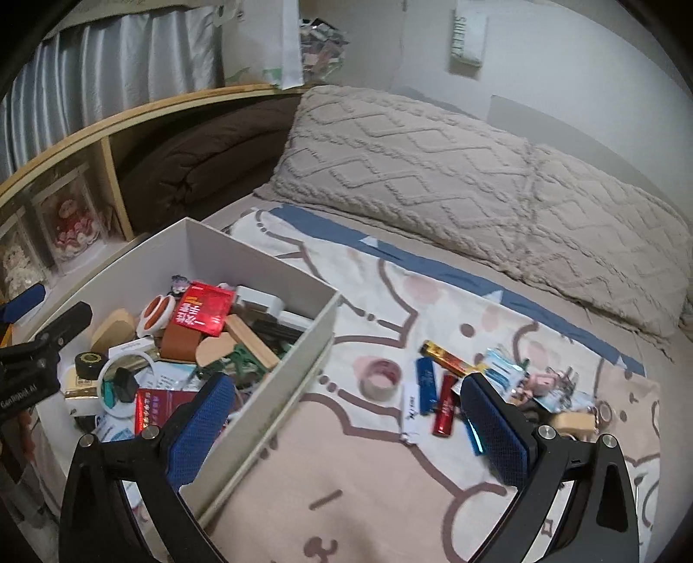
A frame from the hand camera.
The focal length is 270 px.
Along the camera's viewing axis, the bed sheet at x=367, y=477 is 224 mm out.
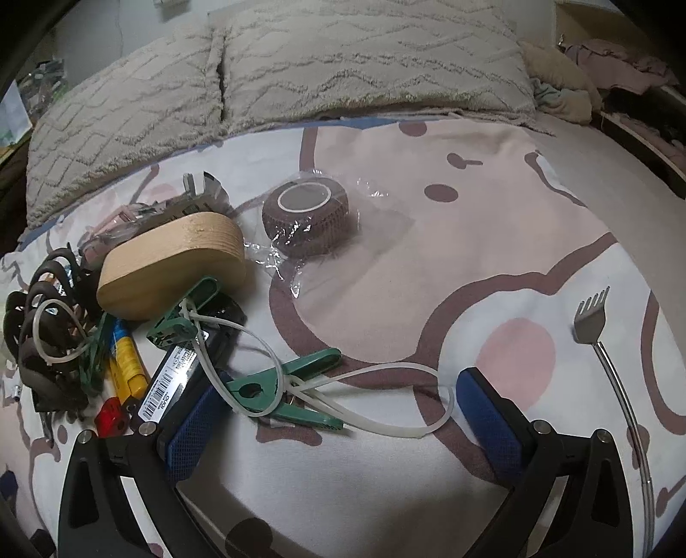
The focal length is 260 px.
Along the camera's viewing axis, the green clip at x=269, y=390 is 91 mm out.
